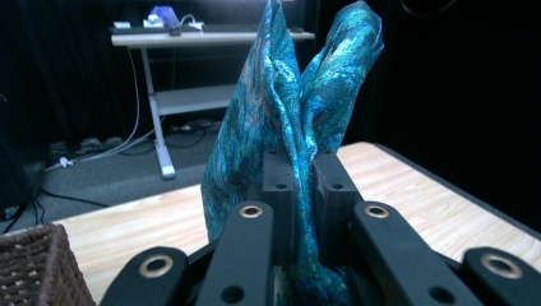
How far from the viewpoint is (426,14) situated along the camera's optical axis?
116.4cm

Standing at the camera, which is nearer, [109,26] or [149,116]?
[109,26]

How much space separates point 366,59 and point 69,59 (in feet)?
6.295

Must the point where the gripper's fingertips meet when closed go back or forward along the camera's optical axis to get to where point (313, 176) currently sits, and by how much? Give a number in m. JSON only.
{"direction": "back", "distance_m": 0.022}

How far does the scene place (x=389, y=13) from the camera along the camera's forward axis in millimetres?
1227

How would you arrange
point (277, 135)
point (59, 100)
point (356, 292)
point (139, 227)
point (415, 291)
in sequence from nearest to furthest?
point (415, 291) < point (356, 292) < point (277, 135) < point (139, 227) < point (59, 100)

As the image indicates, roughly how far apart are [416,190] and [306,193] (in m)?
0.482

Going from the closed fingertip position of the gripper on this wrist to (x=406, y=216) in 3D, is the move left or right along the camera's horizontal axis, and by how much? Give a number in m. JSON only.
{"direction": "right", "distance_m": 0.206}

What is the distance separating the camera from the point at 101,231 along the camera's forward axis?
1.276 feet

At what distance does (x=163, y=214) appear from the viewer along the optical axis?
42.3 cm

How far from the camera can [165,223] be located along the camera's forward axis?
1.335 ft

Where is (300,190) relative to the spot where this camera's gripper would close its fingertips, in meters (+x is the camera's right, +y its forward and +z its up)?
(-0.001, -0.025, -0.005)

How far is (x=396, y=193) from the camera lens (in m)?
0.486

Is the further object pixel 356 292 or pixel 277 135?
pixel 277 135

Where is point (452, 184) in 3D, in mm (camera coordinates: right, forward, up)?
(799, 1205, -137)

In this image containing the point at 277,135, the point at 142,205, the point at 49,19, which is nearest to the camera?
the point at 277,135

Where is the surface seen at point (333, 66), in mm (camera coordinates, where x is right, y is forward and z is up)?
(24, 104, 32)

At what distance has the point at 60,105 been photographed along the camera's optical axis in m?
1.608

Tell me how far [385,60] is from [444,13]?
291 mm

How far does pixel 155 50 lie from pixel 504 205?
1840mm

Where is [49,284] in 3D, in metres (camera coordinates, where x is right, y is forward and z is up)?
(-0.153, 0.190, -0.091)

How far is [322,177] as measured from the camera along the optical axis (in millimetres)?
83

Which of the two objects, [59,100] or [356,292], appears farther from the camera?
[59,100]

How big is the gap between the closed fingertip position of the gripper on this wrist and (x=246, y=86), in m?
0.044

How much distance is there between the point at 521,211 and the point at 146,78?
1795 mm

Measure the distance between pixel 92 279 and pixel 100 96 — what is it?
1.690m

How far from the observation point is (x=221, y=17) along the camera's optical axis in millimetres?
1624
